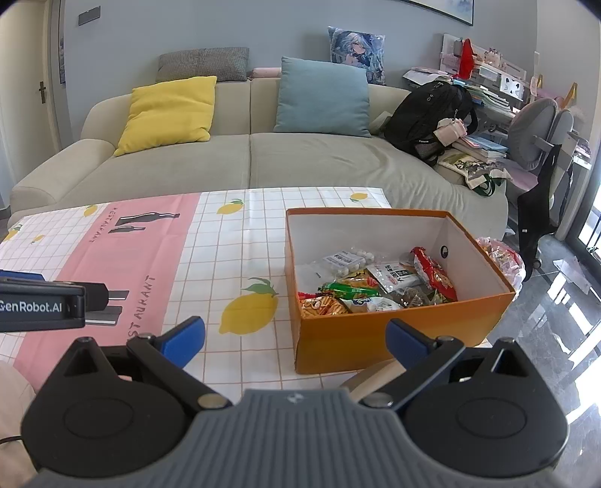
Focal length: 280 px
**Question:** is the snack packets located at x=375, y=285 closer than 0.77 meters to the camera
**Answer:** Yes.

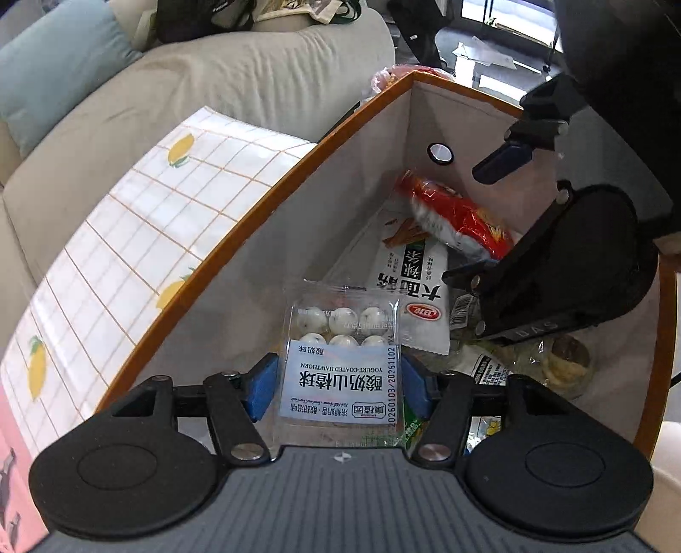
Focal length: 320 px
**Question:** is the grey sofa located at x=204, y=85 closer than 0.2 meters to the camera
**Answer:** No.

